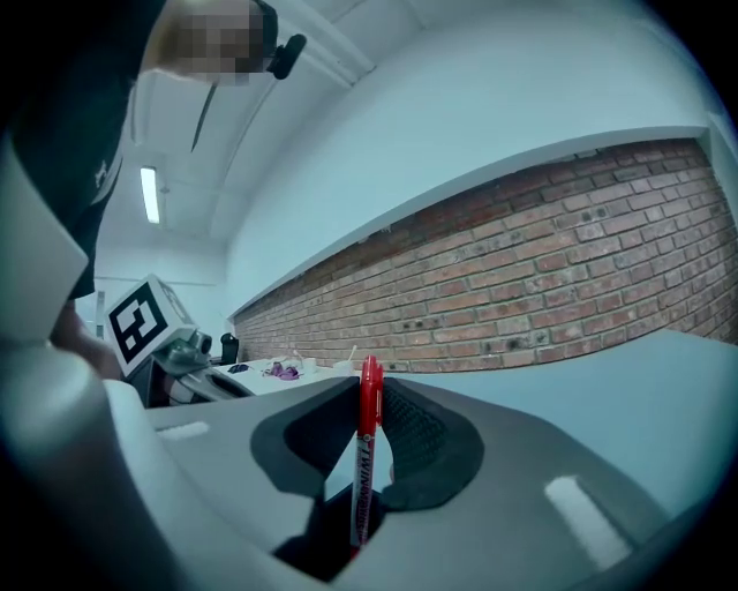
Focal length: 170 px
**Say the depth of the spot at pixel (419, 256). Reply in plain English.**
In camera coordinates, the spot at pixel (419, 256) has a depth of 691 millimeters.

**Estimate, in the real 3D scene, the distance from the spot at pixel (271, 156) to the spot at pixel (403, 331). Reply in plain English.**
As the crow flies, the spot at pixel (271, 156) to the spot at pixel (403, 331) is 2273 millimeters.

**Less than 500 millimeters between the lens and the spot at pixel (403, 331)?**
No

**If I drew a straight line from the spot at pixel (502, 282) to the spot at pixel (453, 361), how long would it be? Reply in plain English.**
distance from the spot at pixel (502, 282) to the spot at pixel (453, 361) is roughly 331 millimeters

